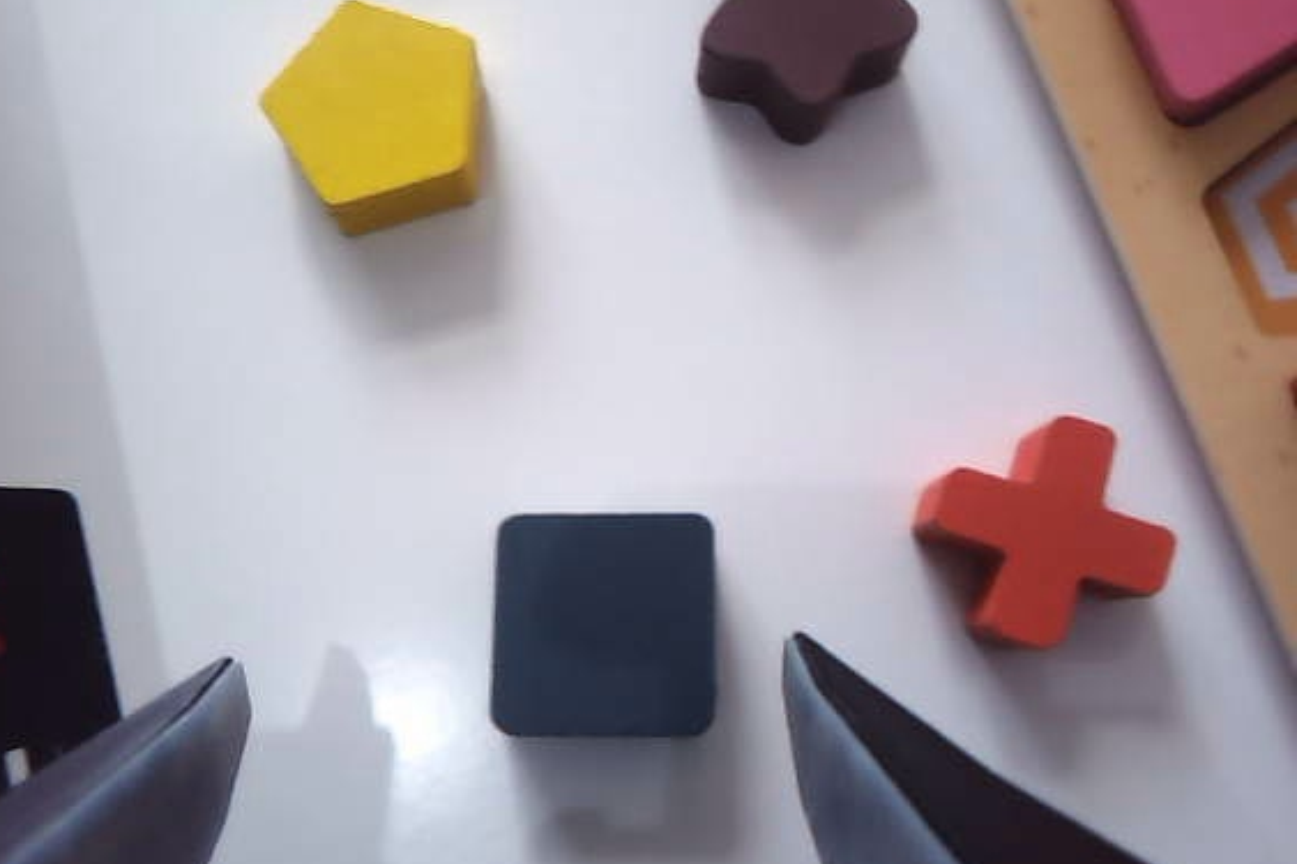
Reading across the image the way English is read, which one comes earlier, the yellow pentagon block located at (x=372, y=107) or the dark navy square wooden cube located at (x=602, y=614)?
Answer: the yellow pentagon block
Which way should a wrist camera swing, right or left, to re-center its view from the yellow pentagon block located at (x=372, y=107) to the dark navy square wooden cube located at (x=602, y=614)?
Answer: right
